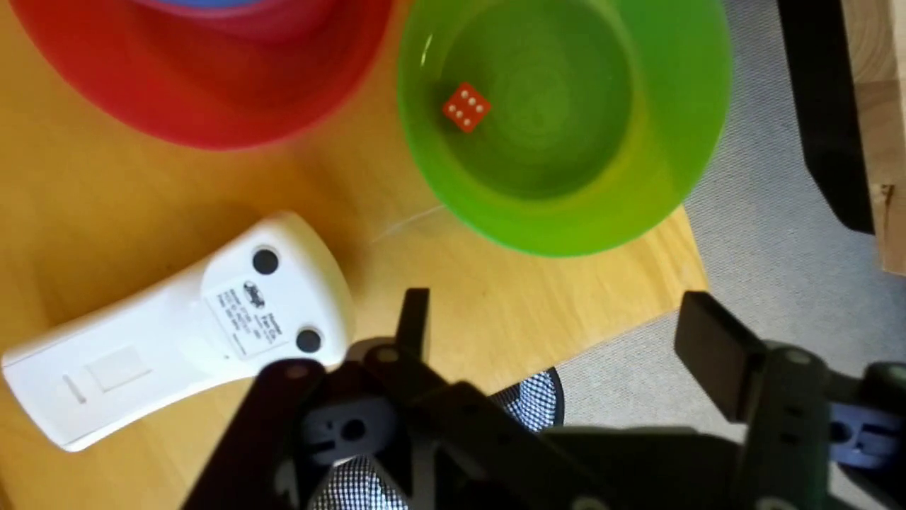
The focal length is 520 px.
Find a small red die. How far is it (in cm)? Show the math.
Location: (467, 107)
Edges: (454, 122), (478, 93)
Size in the image = √((478 − 454)² + (122 − 93)²) = 38 px
Physical size ≈ 1.5 cm
Distance from the camera = focal length × physical size / size in the image = 520 × 1.5 / 38 = 20.5 cm
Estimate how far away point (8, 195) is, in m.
0.209
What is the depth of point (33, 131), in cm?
20.5
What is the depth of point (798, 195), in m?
1.045
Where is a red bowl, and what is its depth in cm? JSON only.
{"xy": [218, 91], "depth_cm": 20.9}
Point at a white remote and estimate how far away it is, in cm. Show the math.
Location: (253, 309)
Edges: (39, 426), (340, 271)
Size in the image = √((340 − 39)² + (426 − 271)²) = 339 px
Physical size ≈ 13.2 cm
Distance from the camera = focal length × physical size / size in the image = 520 × 13.2 / 339 = 20.2 cm
